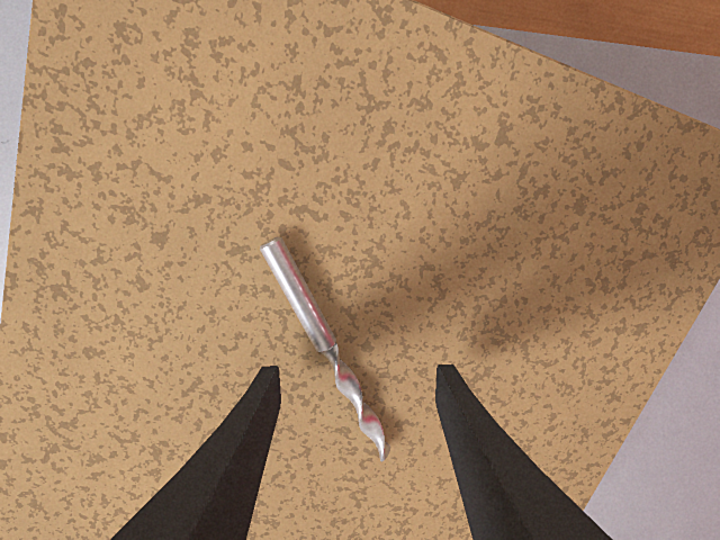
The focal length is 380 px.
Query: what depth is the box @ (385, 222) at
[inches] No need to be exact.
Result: 4 inches
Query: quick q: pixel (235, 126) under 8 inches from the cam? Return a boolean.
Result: True
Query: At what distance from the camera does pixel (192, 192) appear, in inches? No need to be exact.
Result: 4 inches
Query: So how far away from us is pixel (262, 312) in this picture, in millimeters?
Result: 114 millimeters
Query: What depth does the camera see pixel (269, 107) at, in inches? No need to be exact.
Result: 4 inches
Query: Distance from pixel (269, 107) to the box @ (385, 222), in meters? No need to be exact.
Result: 0.04 meters
